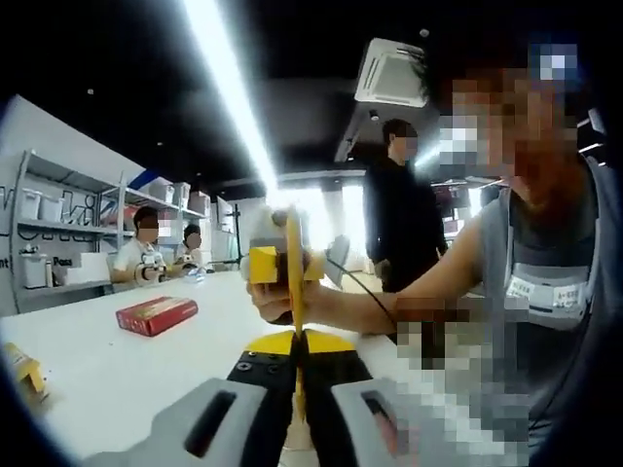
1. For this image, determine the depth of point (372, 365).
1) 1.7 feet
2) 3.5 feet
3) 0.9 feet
3
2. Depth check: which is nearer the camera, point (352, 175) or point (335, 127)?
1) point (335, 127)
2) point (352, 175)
1
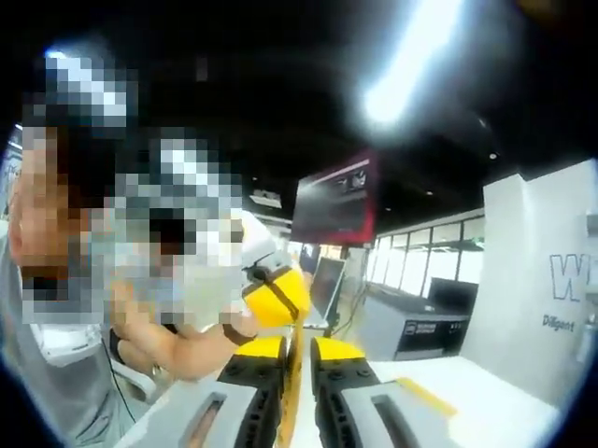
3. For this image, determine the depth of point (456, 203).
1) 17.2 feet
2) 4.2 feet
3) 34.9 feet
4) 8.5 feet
4
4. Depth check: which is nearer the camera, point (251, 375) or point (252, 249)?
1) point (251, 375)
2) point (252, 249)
1
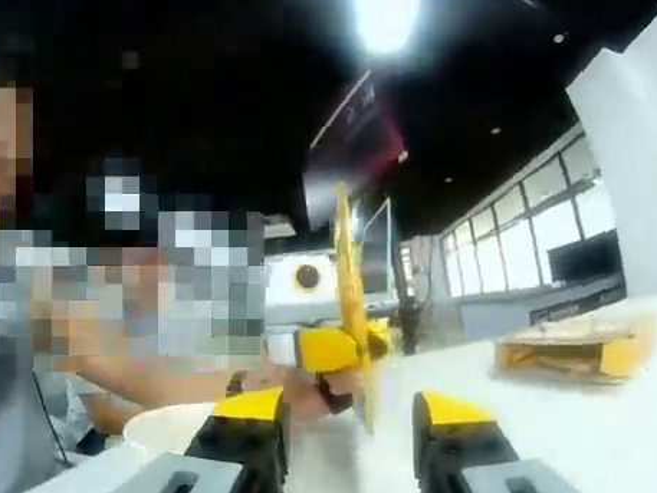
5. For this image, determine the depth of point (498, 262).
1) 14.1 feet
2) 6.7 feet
1
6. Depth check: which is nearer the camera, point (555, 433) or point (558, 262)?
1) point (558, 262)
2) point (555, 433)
2
